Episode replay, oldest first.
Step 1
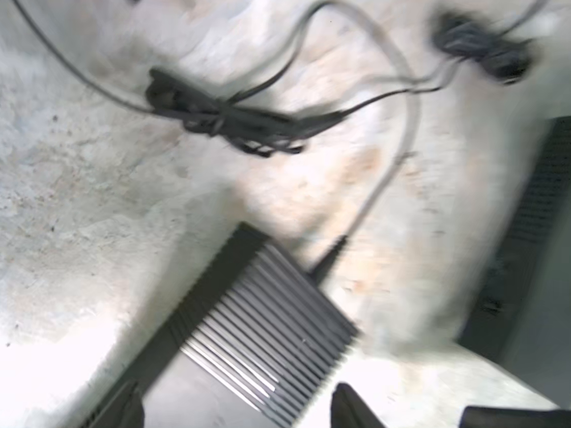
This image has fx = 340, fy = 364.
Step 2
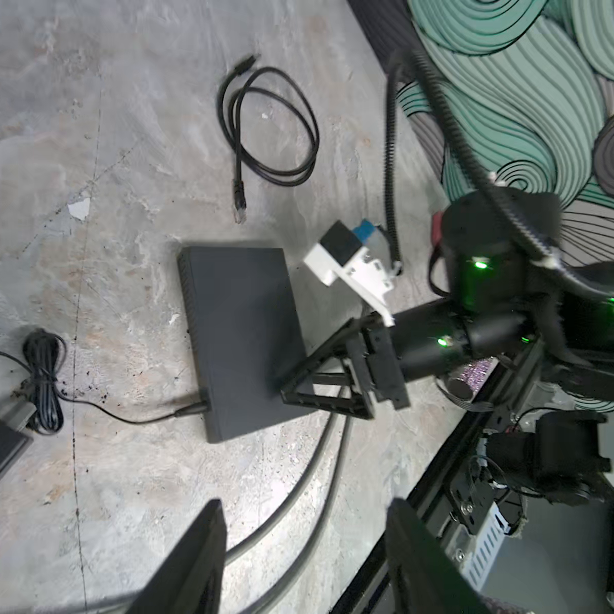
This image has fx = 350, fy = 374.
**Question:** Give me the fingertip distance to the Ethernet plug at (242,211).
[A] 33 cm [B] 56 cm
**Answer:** A

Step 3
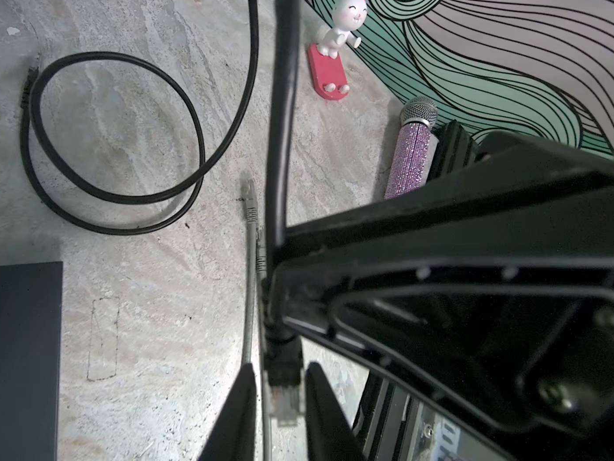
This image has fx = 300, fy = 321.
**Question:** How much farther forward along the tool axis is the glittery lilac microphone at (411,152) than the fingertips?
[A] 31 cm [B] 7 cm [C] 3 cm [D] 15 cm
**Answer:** A

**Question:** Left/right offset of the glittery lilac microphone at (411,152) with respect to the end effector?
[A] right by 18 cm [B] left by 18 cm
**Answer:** A

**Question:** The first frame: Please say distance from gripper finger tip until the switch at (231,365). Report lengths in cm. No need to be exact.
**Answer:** 3 cm

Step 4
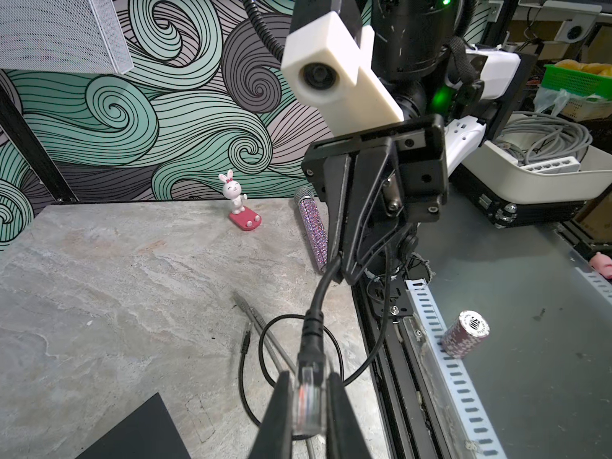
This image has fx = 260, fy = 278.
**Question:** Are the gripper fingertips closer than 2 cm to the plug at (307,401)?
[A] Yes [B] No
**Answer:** A

